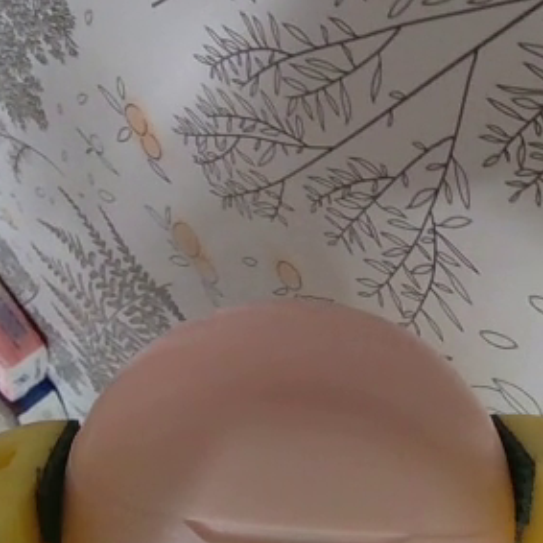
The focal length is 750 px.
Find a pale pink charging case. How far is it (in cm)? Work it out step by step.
Location: (284, 467)
Endpoints: (70, 465), (505, 465)
Apparent size = 505 - 70 = 435 px
Actual size ~ 4.6 cm
Distance from the camera = focal length * actual size / apparent size = 750 * 4.6 / 435 = 7.9 cm
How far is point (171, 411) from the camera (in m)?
0.076
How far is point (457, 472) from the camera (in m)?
0.075
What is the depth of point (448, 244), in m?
0.133
